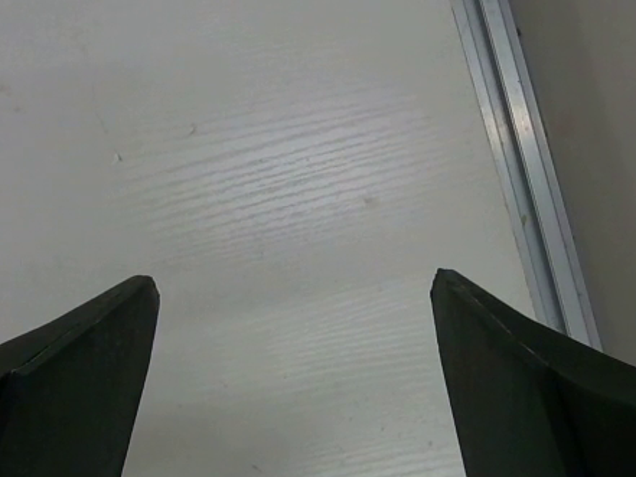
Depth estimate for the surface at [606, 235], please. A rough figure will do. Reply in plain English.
Relative to the camera, the surface at [606, 235] sits at a depth of 12 inches.
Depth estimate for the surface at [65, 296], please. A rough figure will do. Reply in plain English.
Relative to the camera, the surface at [65, 296] sits at a depth of 10 inches.
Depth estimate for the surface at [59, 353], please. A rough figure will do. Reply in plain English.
Relative to the camera, the surface at [59, 353] sits at a depth of 4 inches.
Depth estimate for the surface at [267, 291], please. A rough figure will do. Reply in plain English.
Relative to the camera, the surface at [267, 291] sits at a depth of 11 inches.
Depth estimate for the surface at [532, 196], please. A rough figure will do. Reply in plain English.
Relative to the camera, the surface at [532, 196] sits at a depth of 12 inches.
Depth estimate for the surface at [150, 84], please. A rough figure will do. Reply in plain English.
Relative to the camera, the surface at [150, 84] sits at a depth of 11 inches.
